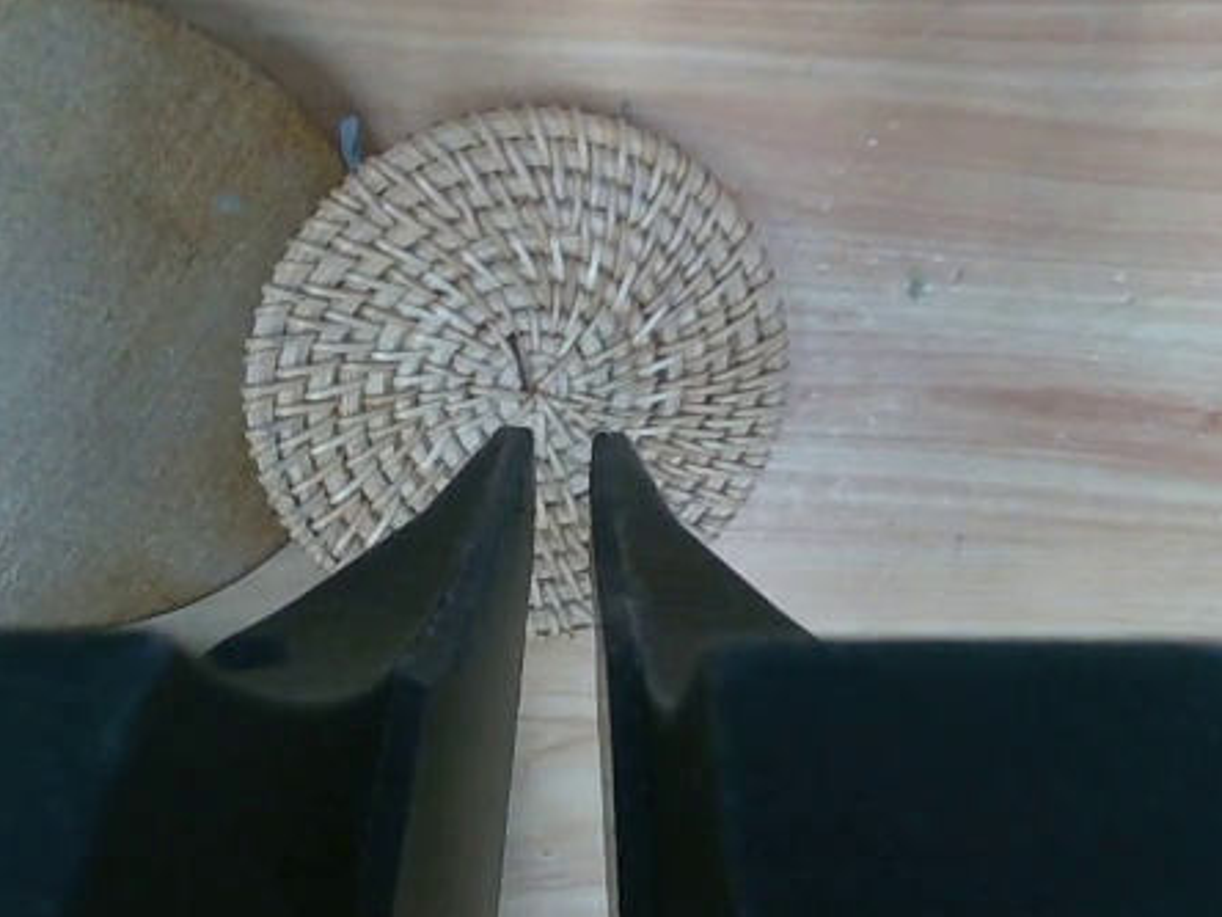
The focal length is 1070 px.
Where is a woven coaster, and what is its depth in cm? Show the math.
Pixel: (518, 315)
Edges: (269, 279), (773, 440)
Apparent span = √((773 - 269)² + (440 - 279)²) = 529 px
Physical span ≈ 9.8 cm
Distance from the camera = focal length × physical span / apparent span = 1070 × 9.8 / 529 = 19.8 cm
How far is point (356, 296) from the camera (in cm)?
18.3
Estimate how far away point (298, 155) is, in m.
0.18
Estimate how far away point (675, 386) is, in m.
0.20
